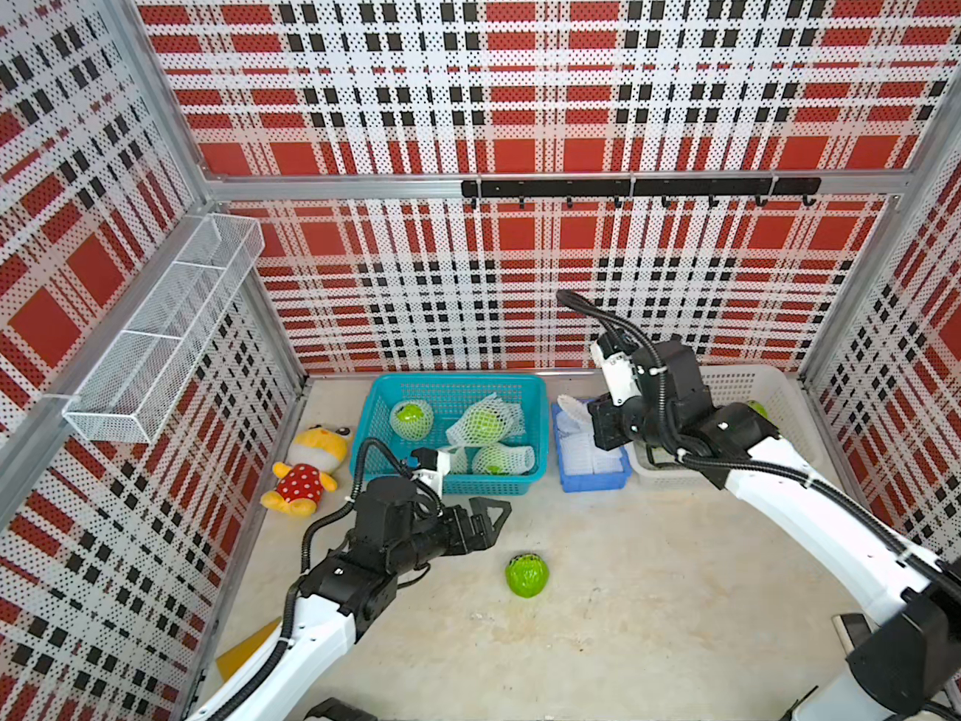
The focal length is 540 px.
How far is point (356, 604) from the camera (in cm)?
55.0
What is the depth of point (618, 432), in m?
0.693
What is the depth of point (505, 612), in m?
0.894
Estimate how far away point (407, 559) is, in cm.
65.1
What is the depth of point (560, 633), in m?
0.875
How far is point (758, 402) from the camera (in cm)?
108.5
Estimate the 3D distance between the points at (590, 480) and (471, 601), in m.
0.306
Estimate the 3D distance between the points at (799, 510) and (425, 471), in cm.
44.4
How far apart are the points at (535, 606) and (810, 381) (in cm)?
83.5
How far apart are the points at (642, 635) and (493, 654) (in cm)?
23.9
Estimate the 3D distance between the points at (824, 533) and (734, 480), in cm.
9.1
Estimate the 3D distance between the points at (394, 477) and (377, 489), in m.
0.035
